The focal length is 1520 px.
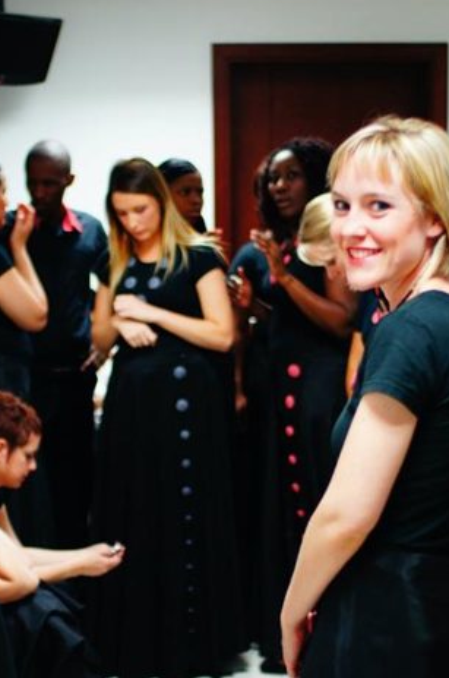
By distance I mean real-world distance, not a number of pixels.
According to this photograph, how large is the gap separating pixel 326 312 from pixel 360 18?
11.7ft

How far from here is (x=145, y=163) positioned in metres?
4.59

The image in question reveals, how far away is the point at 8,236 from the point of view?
16.8 feet

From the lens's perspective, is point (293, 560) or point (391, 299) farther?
point (293, 560)

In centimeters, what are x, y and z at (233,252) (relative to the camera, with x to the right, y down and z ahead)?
(5, -44, 783)

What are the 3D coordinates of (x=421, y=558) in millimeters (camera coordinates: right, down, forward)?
(262, 291, 2001)

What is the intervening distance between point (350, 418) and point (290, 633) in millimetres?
321

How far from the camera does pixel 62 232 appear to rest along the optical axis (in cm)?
541

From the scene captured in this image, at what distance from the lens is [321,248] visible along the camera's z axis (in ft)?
14.7

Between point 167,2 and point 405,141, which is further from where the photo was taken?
point 167,2

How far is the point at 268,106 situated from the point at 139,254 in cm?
327

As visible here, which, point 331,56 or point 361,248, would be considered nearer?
point 361,248

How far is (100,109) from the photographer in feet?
24.8

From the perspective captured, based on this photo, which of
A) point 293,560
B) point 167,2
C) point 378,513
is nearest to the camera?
point 378,513

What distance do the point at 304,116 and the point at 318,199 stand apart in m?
3.45

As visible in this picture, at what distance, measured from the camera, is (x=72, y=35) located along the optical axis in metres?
7.56

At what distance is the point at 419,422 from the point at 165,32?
19.4ft

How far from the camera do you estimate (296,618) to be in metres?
2.09

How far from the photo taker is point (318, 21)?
766 cm

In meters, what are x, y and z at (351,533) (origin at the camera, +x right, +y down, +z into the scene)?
(0.17, 0.25, 1.96)

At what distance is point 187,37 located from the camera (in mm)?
7619

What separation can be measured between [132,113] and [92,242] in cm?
220

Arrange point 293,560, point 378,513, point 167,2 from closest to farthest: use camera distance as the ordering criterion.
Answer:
point 378,513 < point 293,560 < point 167,2
